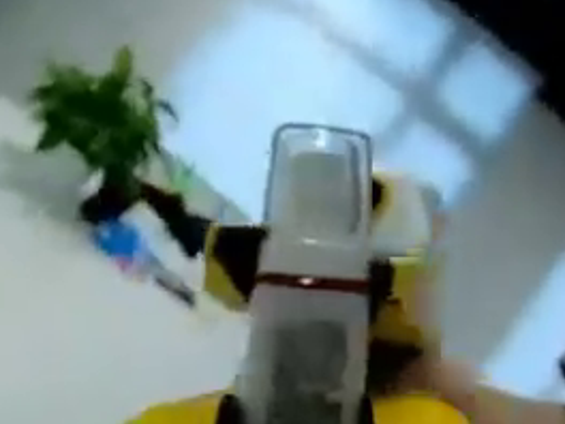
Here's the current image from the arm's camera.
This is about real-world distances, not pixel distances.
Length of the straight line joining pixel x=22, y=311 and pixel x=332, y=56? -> 2.14 m
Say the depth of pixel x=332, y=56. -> 2.33 m
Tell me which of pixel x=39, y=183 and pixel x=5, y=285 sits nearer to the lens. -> Pixel x=5, y=285
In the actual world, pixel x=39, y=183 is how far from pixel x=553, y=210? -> 2.53 m
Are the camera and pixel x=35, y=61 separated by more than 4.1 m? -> No
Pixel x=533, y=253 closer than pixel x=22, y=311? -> No
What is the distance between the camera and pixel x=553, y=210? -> 2.30 m
